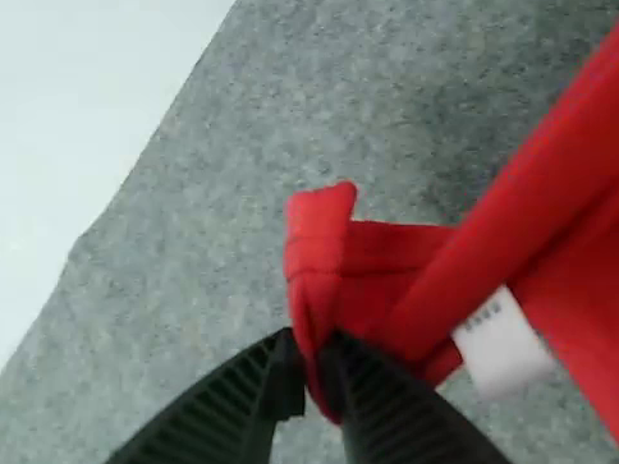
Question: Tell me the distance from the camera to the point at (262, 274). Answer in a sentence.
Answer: The camera is 26.8 cm from the point at (262, 274).

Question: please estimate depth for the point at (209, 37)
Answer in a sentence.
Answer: I'd say 29.9 cm.

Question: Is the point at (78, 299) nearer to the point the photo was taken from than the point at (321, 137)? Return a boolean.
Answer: False

